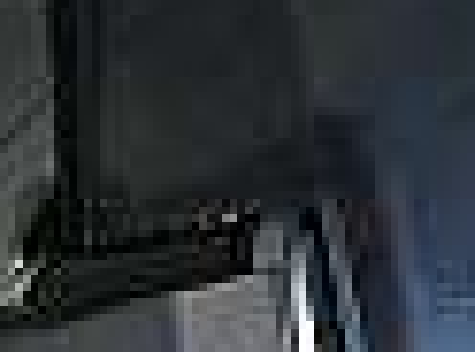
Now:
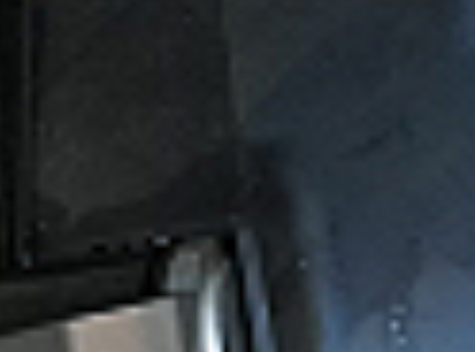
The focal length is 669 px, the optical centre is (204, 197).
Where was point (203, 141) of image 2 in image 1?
[272, 115]
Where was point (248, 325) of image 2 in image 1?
[333, 302]
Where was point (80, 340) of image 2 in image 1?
[186, 315]
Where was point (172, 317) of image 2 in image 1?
[267, 293]
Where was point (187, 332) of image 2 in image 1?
[279, 309]
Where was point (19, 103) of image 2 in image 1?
[78, 79]
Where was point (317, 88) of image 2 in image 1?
[397, 57]
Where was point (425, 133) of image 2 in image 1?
out of view
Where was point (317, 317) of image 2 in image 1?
[402, 294]
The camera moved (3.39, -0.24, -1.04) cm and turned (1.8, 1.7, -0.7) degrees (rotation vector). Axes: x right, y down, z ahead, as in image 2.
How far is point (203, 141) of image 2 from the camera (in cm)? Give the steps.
Same point in image 1: (272, 115)
Lens distortion: small
With the camera's turn undone = (272, 115) rotated by (-1.8, -1.7, 0.7) degrees = (253, 137)
Parallax in x = 253 - 203 = 50 px
Pixels from centre = 253 - 204 = 49 px
Depth = (focal length × move right - pixels from centre × move ahead) / parallax = (669 × 3.39 - 49 × (-1.04)) / 50 = (2267.91 - (-50.96)) / 50 = 2318.87 / 50 = 46.4 cm
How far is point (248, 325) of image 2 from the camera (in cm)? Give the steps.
Same point in image 1: (333, 302)
Lens distortion: small
With the camera's turn undone = (333, 302) rotated by (-1.8, -1.7, 0.7) degrees = (312, 324)
Parallax in x = 312 - 248 = 64 px
Pixels from centre = 312 - 204 = 108 px
Depth = (focal length × move right - pixels from centre × move ahead) / parallax = (669 × 3.39 - 108 × (-1.04)) / 64 = (2267.91 - (-112.32)) / 64 = 2380.23 / 64 = 37.2 cm
